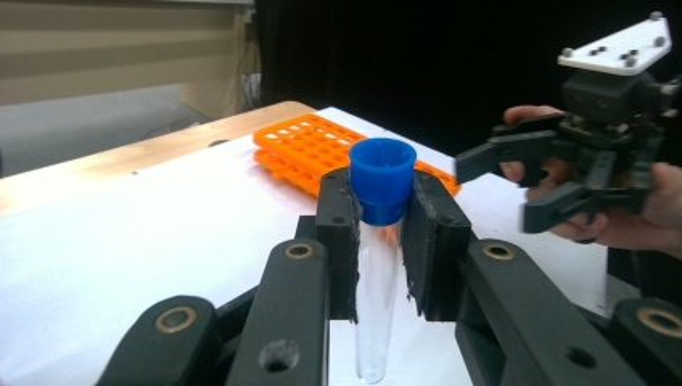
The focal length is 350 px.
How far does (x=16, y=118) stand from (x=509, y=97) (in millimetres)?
2206

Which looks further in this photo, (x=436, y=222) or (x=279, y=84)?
(x=279, y=84)

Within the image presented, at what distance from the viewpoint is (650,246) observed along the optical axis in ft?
0.95

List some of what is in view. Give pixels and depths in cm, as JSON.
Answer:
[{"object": "orange rack", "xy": [322, 148], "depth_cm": 43.5}, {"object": "blue cap", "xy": [382, 179], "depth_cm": 9.1}]

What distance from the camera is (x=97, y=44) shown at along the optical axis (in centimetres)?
130.4

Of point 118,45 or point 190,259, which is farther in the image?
point 118,45

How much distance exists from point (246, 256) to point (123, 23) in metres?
1.44

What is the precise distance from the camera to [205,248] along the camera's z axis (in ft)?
1.08

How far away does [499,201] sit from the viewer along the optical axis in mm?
490

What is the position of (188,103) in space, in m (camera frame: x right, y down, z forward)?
(-0.936, -0.552, 2.147)

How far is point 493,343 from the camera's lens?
71mm

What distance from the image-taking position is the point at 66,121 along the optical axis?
177.8cm

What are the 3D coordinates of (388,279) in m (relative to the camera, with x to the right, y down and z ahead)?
(0.015, 0.027, 0.111)

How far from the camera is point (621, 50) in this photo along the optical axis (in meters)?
0.22

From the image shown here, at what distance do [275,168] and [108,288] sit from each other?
217 millimetres

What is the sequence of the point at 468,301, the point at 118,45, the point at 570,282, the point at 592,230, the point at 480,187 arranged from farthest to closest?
the point at 118,45
the point at 480,187
the point at 570,282
the point at 592,230
the point at 468,301

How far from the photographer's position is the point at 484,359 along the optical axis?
7.0 cm

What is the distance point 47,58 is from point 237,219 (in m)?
1.34
